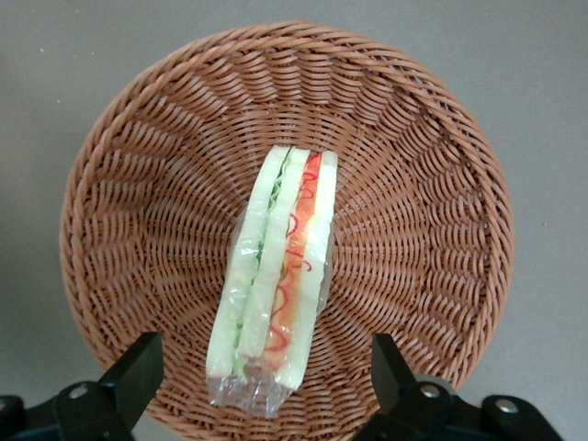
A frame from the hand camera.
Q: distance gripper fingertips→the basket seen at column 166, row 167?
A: Around 16.0 centimeters
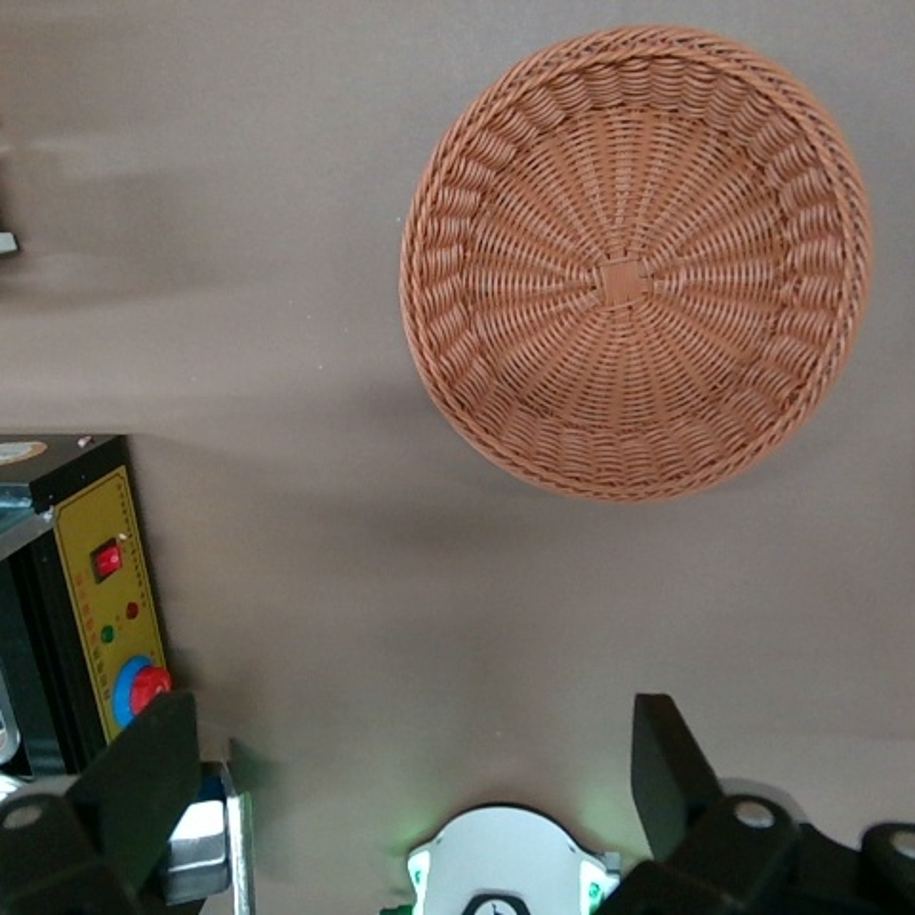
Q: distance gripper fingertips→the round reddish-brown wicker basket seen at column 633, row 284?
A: Around 40.4 centimeters
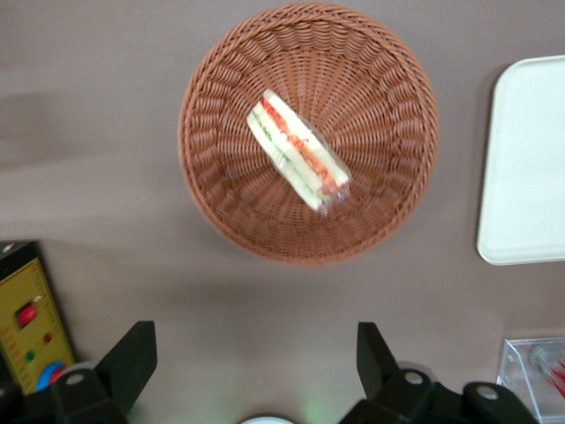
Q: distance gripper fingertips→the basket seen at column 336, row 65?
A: Around 33.1 centimeters
